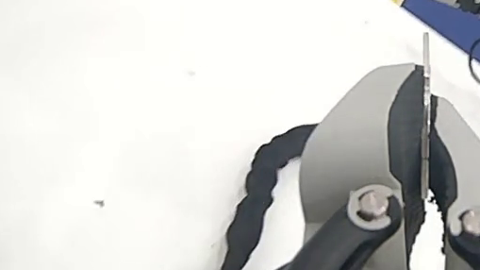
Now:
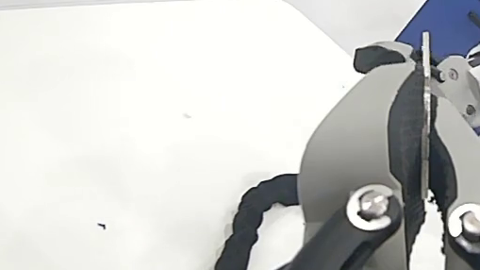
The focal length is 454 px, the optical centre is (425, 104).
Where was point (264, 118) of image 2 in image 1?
[278, 65]
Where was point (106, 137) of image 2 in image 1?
[99, 104]
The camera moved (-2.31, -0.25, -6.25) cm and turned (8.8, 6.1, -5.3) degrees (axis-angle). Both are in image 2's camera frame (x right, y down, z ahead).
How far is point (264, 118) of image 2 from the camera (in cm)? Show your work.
Match in image 1: (278, 65)
Lens distortion: small
With the camera's turn undone = (278, 65) rotated by (-8.8, -6.1, 5.3) degrees = (224, 118)
Parallax in x = 224 - 264 = -40 px
Pixels from centre = 224 - 425 = -201 px
Depth = (focal length * move right - pixels from centre * move ahead) / parallax = (454 * (-2.31) - (-201) * (-6.25)) / (-40) = (-1048.74 - 1256.25) / (-40) = -2304.99 / (-40) = 57.6 cm
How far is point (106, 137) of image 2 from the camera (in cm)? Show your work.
Match in image 1: (99, 104)
Lens distortion: too large to triangulate
Depth: about 39.5 cm
